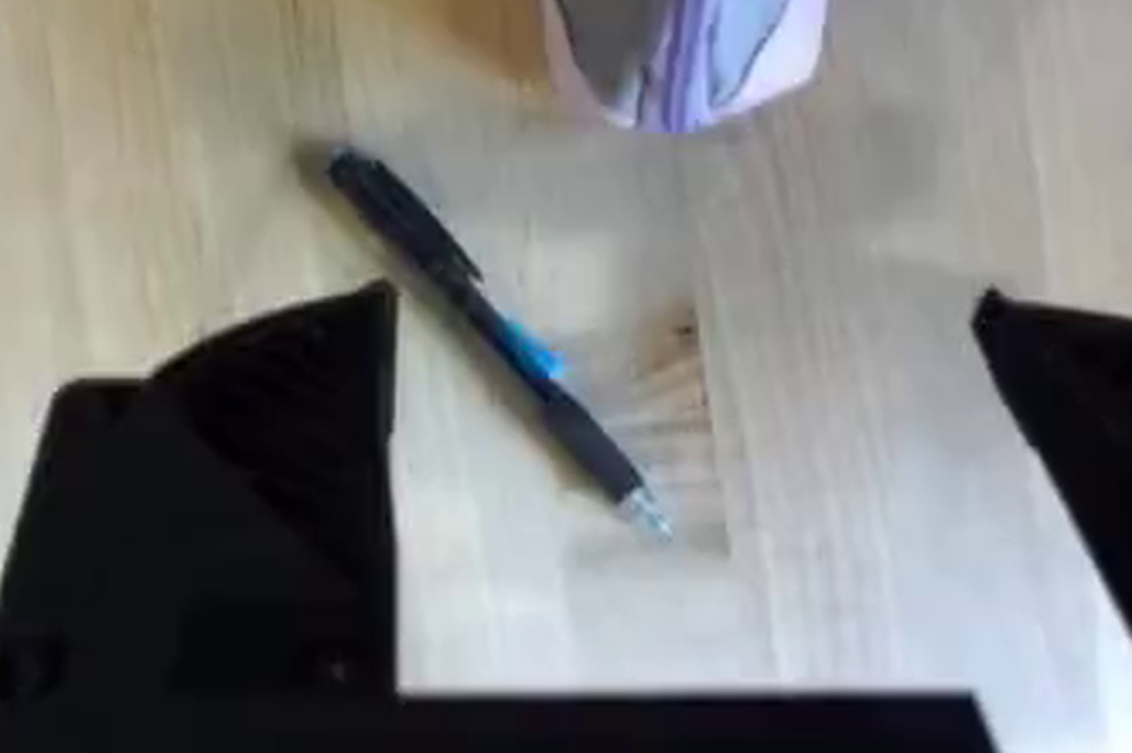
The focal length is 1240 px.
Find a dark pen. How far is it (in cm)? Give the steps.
Pixel: (363, 182)
Opposite edges: (339, 149), (671, 530)
Apparent size = √((671 − 339)² + (530 − 149)²) = 505 px
Physical size ≈ 14.5 cm
Distance = focal length × physical size ÷ apparent size = 1240 × 14.5 ÷ 505 = 35.6 cm
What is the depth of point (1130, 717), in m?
0.33
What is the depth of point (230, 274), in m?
0.38
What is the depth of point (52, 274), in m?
0.39
